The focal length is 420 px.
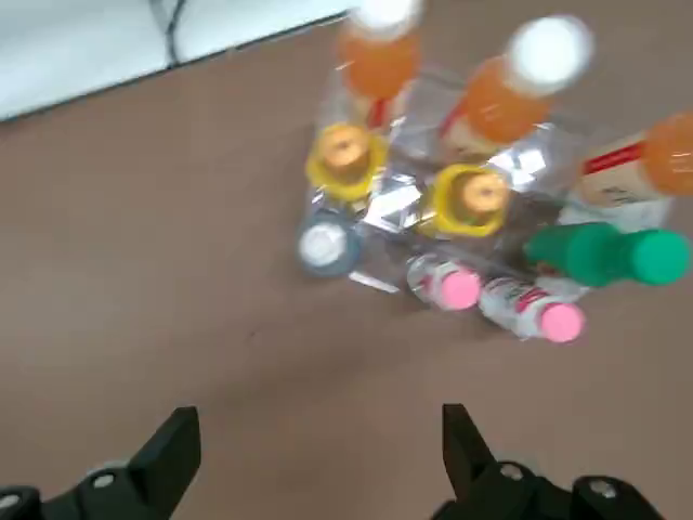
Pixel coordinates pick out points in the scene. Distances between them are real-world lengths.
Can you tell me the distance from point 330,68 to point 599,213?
1.364 feet

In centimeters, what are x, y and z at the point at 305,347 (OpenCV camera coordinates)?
(-6.3, 12.9, 63.4)

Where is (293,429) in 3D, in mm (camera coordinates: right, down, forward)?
(-82, 256, 638)

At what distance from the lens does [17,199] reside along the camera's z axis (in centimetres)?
64.6

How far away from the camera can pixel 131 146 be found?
2.084ft

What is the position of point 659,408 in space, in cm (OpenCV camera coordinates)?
(46.0, 21.7, 61.4)

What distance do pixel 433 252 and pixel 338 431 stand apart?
30.6 centimetres

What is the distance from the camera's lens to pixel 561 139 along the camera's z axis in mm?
417

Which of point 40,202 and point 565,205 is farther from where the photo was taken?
point 40,202

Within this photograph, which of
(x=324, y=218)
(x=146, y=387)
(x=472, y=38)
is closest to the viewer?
(x=324, y=218)

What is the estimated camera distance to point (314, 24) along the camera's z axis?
2.021ft

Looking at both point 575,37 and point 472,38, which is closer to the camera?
point 575,37

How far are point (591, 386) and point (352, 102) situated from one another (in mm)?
547

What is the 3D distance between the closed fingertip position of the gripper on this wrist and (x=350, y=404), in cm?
50.5

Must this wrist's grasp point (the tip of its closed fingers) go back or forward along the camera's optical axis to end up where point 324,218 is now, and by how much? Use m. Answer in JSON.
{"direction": "forward", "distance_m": 0.270}

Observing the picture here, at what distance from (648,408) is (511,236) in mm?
335

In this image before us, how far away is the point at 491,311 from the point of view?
0.574m

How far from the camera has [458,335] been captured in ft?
2.046

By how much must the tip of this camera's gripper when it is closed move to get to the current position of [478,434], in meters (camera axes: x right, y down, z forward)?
(0.045, -0.007, -0.040)

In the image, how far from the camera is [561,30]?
9.15 inches

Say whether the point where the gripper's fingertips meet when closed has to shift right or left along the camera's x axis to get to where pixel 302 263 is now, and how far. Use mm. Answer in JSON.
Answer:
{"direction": "left", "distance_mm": 59}

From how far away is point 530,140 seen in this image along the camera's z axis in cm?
41.8

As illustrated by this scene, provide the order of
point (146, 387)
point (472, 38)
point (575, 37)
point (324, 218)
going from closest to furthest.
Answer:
point (575, 37) < point (324, 218) < point (472, 38) < point (146, 387)

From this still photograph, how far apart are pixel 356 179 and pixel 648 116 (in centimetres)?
50.9

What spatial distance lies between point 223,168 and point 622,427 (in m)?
0.709

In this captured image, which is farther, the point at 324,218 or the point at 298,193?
the point at 298,193

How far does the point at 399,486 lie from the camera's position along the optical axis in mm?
634
